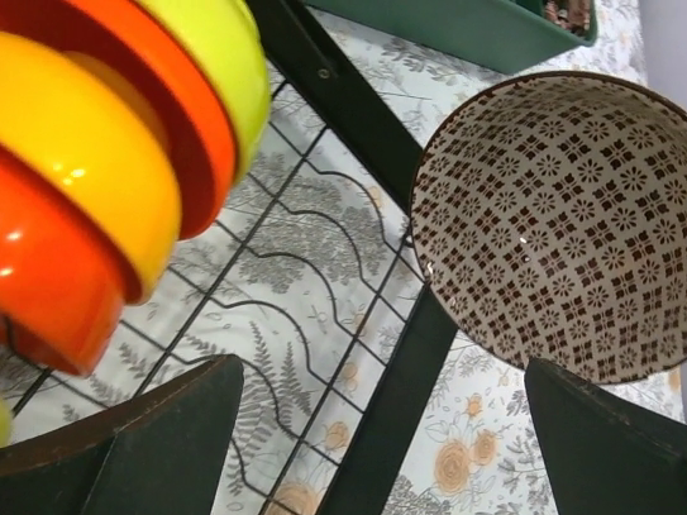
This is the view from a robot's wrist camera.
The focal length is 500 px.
Moving straight along its axis, the tool tip reaches the level of the dish rack at (316,79) after 21 centimeters.
To line up with the dish rack at (316,79), the gripper must shift left.
